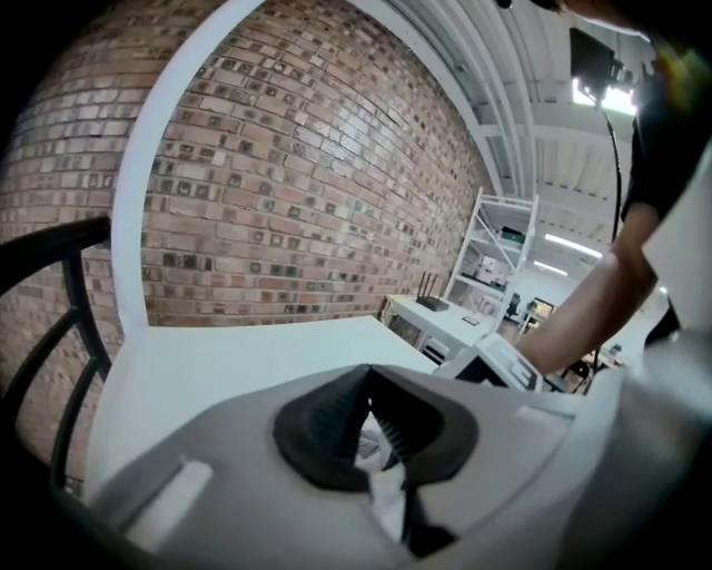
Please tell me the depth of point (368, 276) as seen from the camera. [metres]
~0.978 metres

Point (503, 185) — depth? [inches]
~84.7 inches

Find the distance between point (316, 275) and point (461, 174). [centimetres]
~149.9 centimetres

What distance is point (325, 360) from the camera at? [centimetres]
~39.9 centimetres

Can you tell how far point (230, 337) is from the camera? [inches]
~13.4 inches

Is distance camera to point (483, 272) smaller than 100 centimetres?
No

